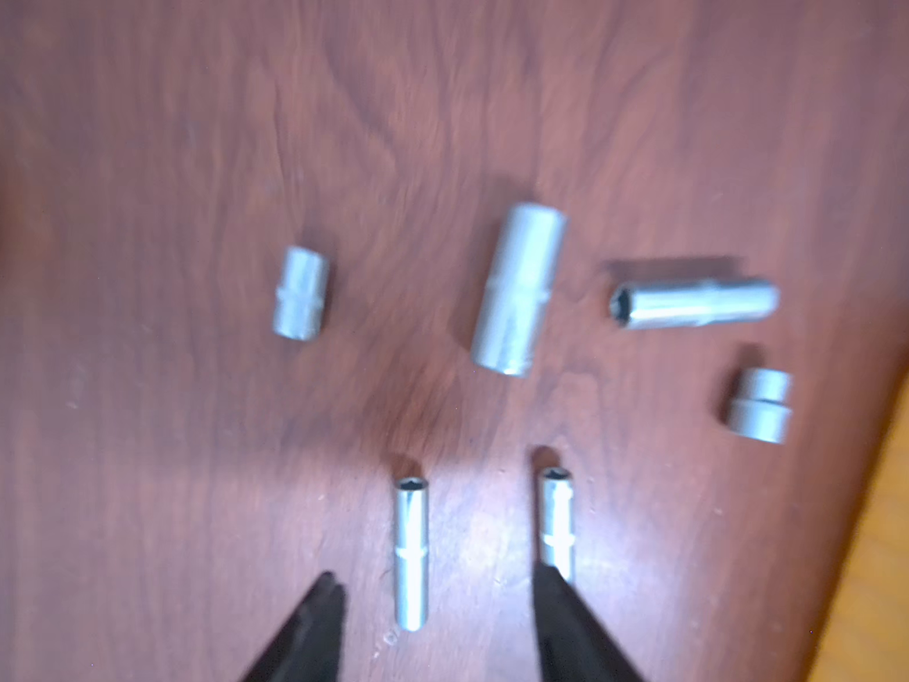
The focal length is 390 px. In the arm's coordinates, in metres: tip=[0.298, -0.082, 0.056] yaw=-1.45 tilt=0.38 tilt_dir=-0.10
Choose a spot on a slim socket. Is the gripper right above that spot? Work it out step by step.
Slim socket: at (412, 552)
Where the gripper would land: (433, 502)
Offset right in the image ≈ -0.008 m
Offset up in the image ≈ -0.014 m
Image right, in the arm's axes = (cos(yaw), sin(yaw)) = (cos(-1.45), sin(-1.45)) = (0.121, -0.993)
Image up, in the arm's axes = (-sin(yaw), cos(yaw)) = (0.993, 0.121)
Move = offset right * image right + offset up * image up = -0.008 * (0.121, -0.993) + (-0.014) * (0.993, 0.121) = (-0.015, 0.006) m
New position = tip + move = (0.298, -0.082) + (-0.015, 0.006) = (0.283, -0.076) m
Length of the move = sqrt((-0.015)^2 + 0.006^2) = 0.016 m
Lined up (within 0.02 m)? 0.016 < 0.02, so yes
